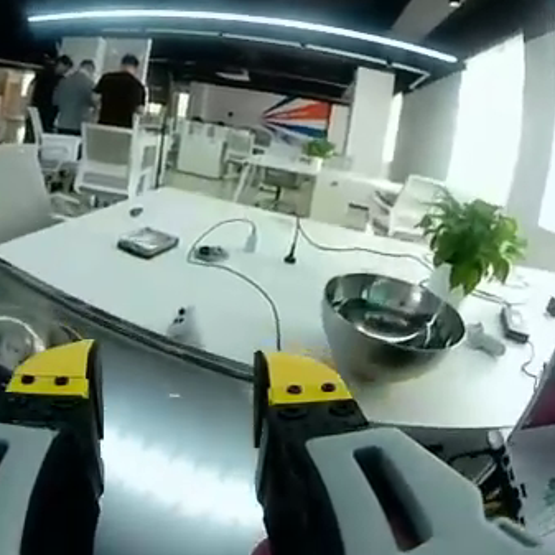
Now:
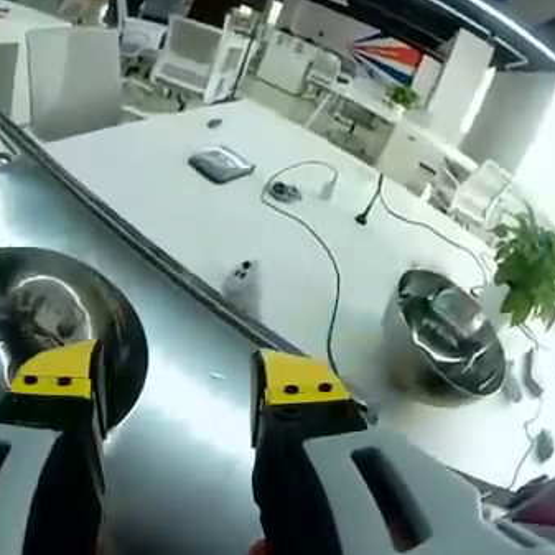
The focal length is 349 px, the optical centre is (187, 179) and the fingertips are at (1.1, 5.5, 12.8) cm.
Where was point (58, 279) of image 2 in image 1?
[16, 319]
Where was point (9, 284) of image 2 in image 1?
out of view
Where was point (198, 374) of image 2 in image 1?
[155, 397]
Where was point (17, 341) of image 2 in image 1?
out of view
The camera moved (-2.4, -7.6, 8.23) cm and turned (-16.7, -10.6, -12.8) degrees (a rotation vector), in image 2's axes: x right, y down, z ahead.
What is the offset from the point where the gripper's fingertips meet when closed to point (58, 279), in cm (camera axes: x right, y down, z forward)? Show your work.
Same point in image 1: (16, 319)
Lens distortion: too large to triangulate
Depth by eye ≈ 29.0 cm
Right of the camera ≈ -11.6 cm
Down from the camera ≈ 9.0 cm
Offset = (right, down, depth) − fingertips = (-11.6, 9.0, 29.0) − (1.1, 5.5, 12.8) = (-12.7, 3.5, 16.2) cm
Would the fingertips close on that exact spot? no
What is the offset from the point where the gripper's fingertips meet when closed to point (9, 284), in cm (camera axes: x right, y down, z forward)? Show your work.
Same point in image 1: out of view, so can't triangulate
Depth by eye ≈ 27.6 cm
Right of the camera ≈ -16.1 cm
Down from the camera ≈ 9.5 cm
Offset = (right, down, depth) − fingertips = (-16.1, 9.5, 27.6) − (1.1, 5.5, 12.8) = (-17.2, 4.0, 14.8) cm
Would the fingertips close on that exact spot? no
